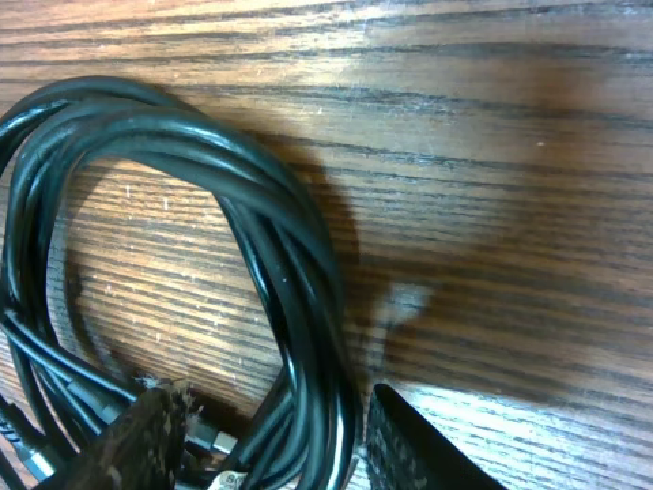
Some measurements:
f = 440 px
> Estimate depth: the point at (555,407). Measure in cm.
9.6 centimeters
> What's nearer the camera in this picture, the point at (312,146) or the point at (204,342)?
The point at (312,146)
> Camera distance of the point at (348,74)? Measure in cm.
8.7 centimeters
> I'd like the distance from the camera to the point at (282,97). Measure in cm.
9.3 centimeters
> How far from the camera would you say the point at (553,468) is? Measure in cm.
10.0 centimeters
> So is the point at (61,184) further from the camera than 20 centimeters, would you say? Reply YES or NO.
NO
